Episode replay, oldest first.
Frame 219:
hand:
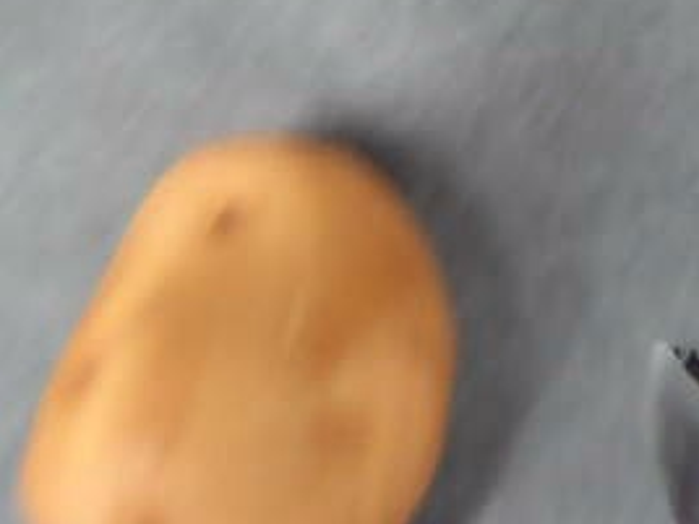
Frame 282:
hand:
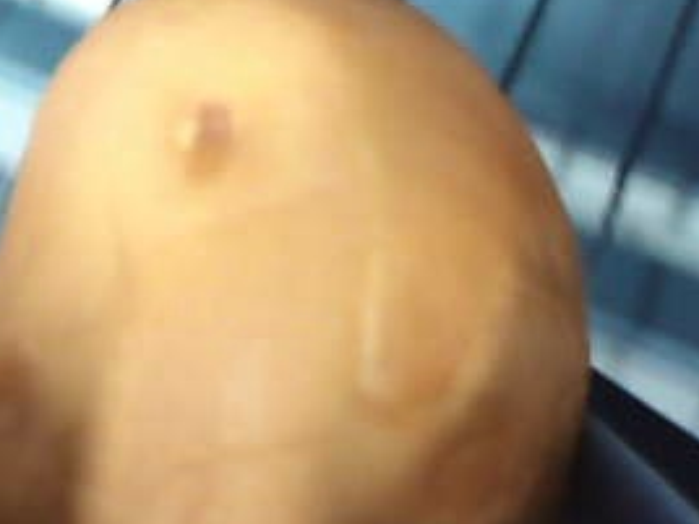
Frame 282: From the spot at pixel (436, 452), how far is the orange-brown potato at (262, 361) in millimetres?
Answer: Approximately 15 millimetres.
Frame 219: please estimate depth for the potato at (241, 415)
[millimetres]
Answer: Close to 170 millimetres.
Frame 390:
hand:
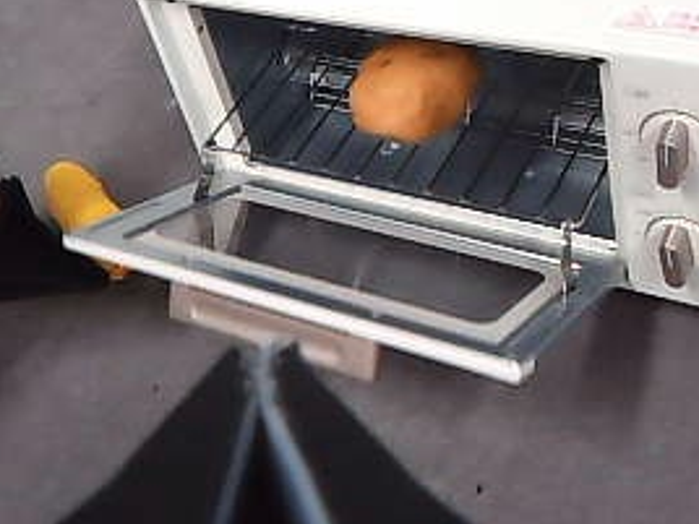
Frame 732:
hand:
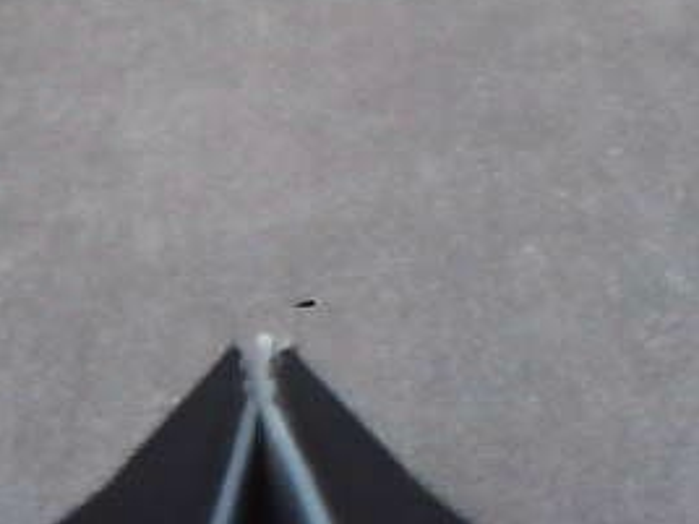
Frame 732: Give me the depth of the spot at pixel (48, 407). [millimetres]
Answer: Estimated at 285 millimetres.
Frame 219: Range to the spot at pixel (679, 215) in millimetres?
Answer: Its depth is about 218 millimetres.
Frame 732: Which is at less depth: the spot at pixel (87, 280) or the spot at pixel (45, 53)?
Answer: The nearer one is the spot at pixel (87, 280).
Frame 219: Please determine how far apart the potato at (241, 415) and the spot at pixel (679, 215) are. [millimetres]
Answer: I'd say 95 millimetres.
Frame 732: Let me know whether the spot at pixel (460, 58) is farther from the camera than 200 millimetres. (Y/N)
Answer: Y.
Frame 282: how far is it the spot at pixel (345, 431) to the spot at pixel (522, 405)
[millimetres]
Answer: They're about 18 millimetres apart.
